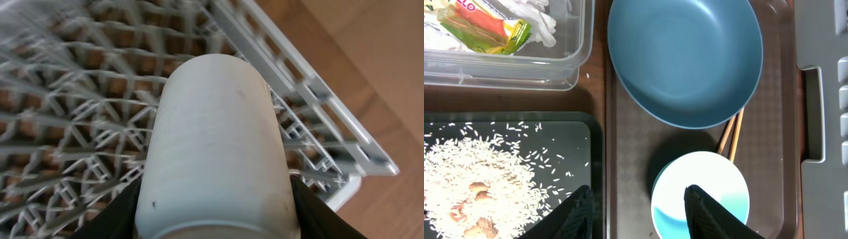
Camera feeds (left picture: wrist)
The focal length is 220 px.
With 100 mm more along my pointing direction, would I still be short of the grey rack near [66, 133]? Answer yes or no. yes
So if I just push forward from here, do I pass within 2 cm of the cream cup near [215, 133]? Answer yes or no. no
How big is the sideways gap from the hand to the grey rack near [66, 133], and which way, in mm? 202 to the left
